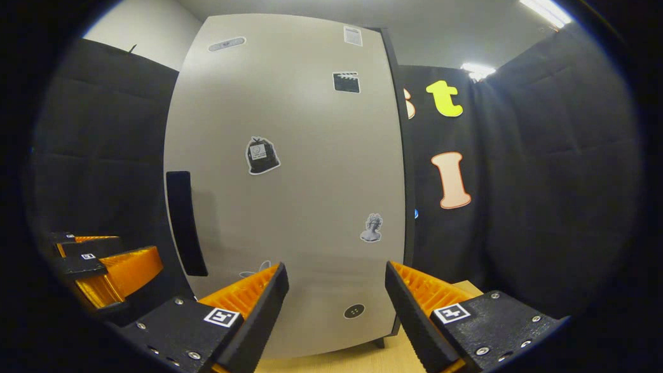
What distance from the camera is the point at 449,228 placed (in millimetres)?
739

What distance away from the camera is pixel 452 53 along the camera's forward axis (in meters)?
0.929

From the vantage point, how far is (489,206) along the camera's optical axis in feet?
2.351

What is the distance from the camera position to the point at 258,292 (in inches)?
4.22

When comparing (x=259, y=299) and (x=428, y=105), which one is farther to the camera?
(x=428, y=105)

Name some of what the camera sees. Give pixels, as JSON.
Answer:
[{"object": "cabinet door", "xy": [285, 196]}]

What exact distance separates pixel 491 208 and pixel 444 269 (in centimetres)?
37.0

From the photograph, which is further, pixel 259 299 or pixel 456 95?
pixel 456 95

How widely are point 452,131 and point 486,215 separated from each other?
48.2cm

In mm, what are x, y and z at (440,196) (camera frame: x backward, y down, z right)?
(-770, 51, 458)

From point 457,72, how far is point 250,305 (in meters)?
1.438

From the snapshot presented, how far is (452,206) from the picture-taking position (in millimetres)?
753

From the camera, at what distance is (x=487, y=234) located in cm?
70.1

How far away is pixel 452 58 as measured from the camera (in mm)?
921

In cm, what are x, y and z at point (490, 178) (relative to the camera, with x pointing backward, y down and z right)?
(-72.7, -3.0, 73.3)

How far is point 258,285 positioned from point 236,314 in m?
0.045

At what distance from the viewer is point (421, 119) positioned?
2.827 feet
